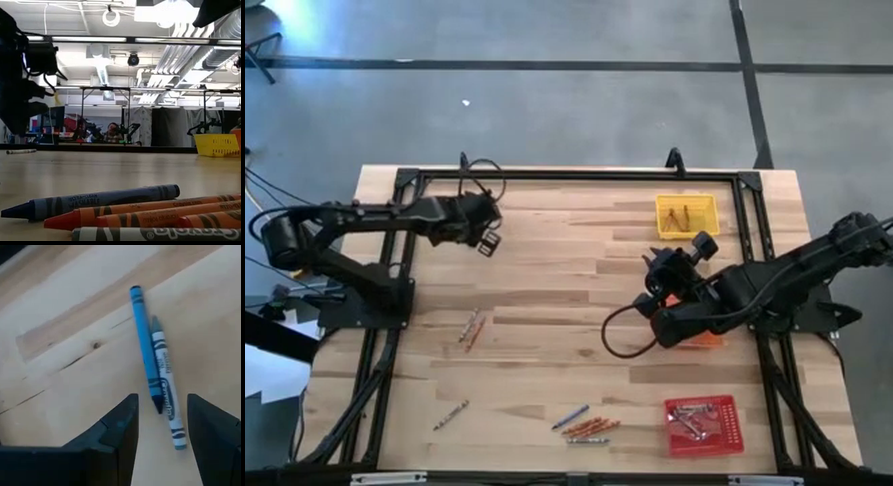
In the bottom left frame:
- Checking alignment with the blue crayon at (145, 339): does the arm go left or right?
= left
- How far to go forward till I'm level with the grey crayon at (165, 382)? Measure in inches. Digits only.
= 1.5
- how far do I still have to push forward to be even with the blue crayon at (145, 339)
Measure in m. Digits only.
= 0.052
